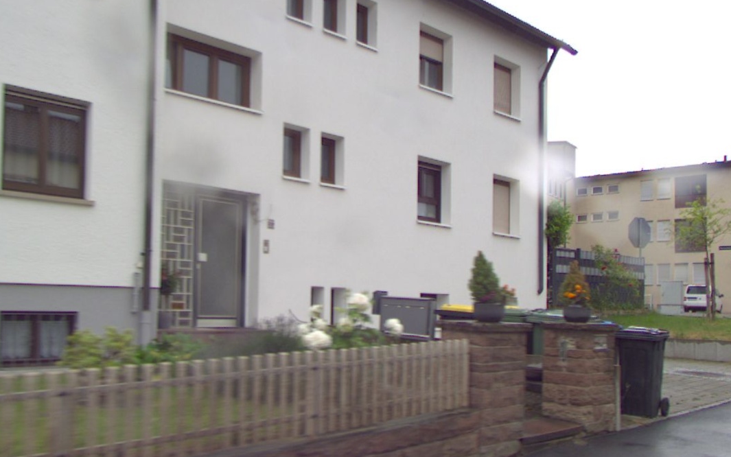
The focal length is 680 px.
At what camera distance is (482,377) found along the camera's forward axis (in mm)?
5255

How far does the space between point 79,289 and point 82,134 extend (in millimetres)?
1965

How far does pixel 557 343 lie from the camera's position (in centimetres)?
664

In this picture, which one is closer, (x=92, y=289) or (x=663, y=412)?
(x=663, y=412)

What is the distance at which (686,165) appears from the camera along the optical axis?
2270 inches

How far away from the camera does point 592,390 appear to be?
6.47 meters

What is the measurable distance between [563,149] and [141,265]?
2192 inches

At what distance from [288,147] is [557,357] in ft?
23.5

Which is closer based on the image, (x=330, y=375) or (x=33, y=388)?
(x=330, y=375)

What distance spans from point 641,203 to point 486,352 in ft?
191

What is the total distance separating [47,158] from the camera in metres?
8.42

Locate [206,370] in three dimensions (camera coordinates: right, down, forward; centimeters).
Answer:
(-147, 126, 609)

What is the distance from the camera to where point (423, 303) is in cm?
896

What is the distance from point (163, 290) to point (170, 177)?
1.65 meters

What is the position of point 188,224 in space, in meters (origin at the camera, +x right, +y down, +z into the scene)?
(-2.74, -0.06, 10.34)

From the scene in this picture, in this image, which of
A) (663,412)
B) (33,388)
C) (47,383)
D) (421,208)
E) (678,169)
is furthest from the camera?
(678,169)

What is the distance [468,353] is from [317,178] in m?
7.16

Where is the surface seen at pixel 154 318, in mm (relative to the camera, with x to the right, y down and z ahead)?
(-3093, 1259, 9635)

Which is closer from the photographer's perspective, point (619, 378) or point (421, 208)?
point (619, 378)

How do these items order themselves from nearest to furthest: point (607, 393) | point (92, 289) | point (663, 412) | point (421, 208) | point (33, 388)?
point (33, 388) < point (607, 393) < point (663, 412) < point (92, 289) < point (421, 208)

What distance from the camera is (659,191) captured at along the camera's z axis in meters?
58.6

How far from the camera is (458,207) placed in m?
14.9

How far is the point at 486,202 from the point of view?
51.4ft
